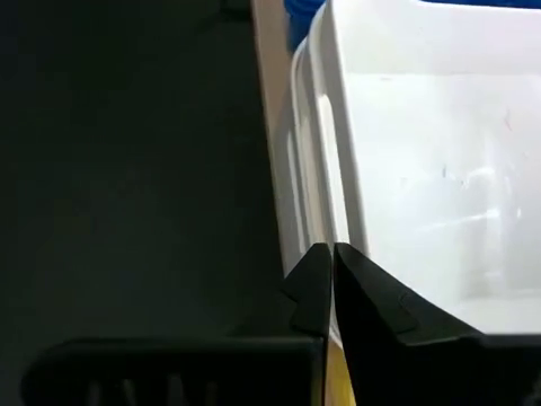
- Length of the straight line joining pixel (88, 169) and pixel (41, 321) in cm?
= 13.4
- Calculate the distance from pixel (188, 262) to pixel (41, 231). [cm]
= 12.5
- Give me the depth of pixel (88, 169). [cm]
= 34.5
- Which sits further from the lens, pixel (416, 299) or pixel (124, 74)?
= pixel (124, 74)
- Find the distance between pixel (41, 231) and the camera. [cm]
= 33.2
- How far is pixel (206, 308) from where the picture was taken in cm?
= 34.8
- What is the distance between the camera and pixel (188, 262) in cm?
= 35.0
